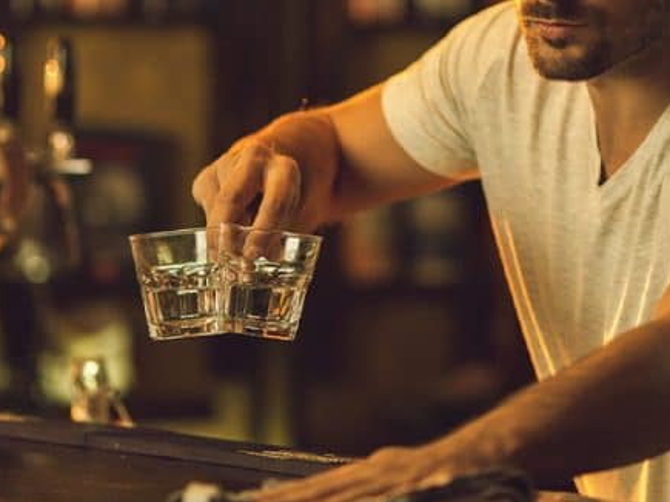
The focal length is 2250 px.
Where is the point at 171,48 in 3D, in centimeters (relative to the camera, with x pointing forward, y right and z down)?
(751, -55, -68)

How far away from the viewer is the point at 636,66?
2247 mm

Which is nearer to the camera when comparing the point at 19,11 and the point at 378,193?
the point at 378,193

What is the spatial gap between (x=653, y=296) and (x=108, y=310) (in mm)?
5159

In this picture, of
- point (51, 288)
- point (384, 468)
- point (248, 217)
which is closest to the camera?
point (384, 468)

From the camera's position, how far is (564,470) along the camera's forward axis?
5.52ft

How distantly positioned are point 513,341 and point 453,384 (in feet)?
1.53

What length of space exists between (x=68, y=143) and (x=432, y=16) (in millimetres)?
4451

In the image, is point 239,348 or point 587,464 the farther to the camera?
point 239,348

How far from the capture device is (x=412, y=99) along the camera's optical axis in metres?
2.59

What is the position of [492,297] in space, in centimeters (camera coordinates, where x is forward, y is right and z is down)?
(783, 55, 16)

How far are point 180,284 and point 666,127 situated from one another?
1.80 ft

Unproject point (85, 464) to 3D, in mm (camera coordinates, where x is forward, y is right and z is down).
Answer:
(2059, -227, 194)

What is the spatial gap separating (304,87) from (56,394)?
1658 millimetres

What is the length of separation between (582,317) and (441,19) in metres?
5.47

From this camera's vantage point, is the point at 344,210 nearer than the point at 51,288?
Yes

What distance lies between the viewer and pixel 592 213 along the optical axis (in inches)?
91.1

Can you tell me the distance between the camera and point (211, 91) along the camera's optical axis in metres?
7.55

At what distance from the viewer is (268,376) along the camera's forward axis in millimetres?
7357

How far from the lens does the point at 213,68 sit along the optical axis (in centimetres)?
754

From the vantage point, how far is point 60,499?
1.82 m

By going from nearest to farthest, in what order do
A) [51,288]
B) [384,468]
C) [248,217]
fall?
[384,468] < [248,217] < [51,288]

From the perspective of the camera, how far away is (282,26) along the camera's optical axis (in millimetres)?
7481
